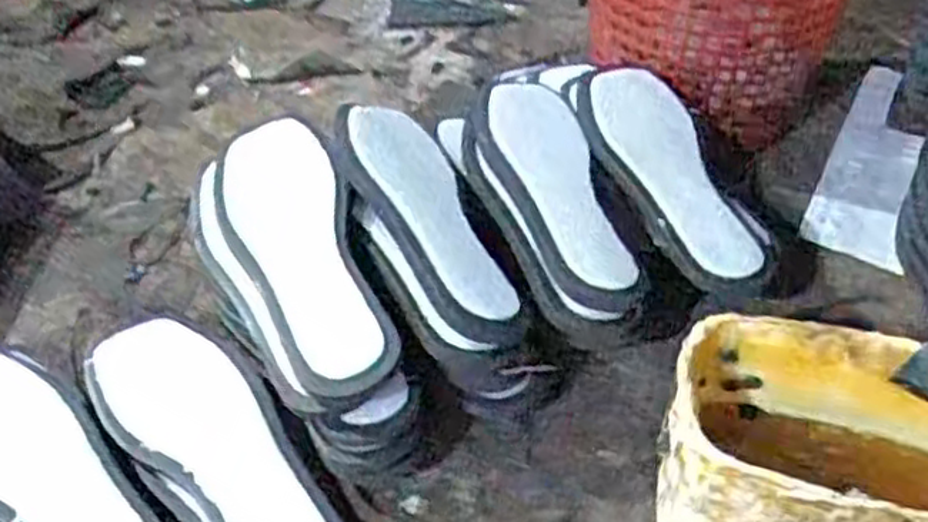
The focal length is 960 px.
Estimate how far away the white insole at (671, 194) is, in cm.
69.2
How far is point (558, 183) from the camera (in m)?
0.65
